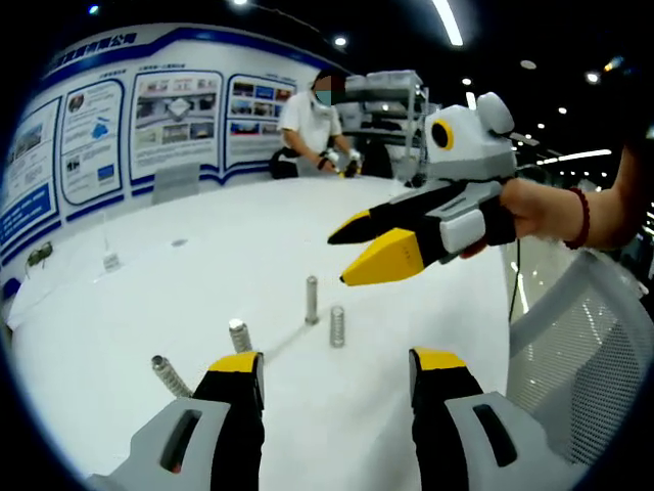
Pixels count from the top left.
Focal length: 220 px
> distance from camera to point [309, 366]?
I'd estimate 18.2 cm.
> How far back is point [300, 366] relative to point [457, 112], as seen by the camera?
Just about 6.4 cm.
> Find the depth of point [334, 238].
About 20.2 cm from the camera.
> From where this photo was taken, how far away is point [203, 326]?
That's 20.8 cm.
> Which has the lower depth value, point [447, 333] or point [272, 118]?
Point [447, 333] is closer.
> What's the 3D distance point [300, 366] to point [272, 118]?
Roughly 270.6 cm in a straight line.
